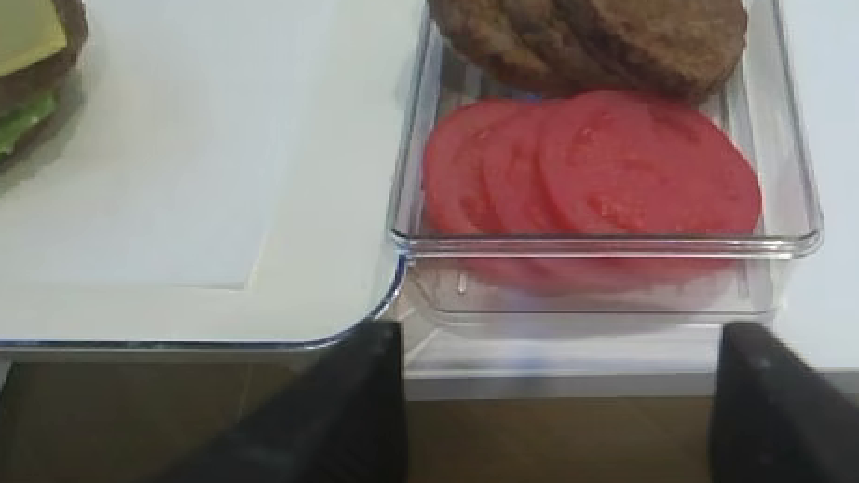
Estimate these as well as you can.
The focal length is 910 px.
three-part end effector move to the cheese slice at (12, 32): 20.2cm to the left, 0.7cm up, 24.2cm forward
